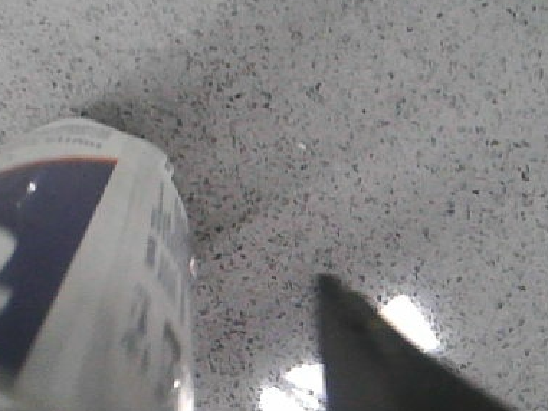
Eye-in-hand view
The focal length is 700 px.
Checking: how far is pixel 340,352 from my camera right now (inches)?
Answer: 4.5 inches
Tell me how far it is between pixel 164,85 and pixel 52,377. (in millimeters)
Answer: 202 millimeters
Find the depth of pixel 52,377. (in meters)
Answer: 0.103 meters
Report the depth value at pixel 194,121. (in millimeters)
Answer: 289 millimeters
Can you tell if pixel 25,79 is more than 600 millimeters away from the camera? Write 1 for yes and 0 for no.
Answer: 0
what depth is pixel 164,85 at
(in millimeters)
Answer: 290 millimeters
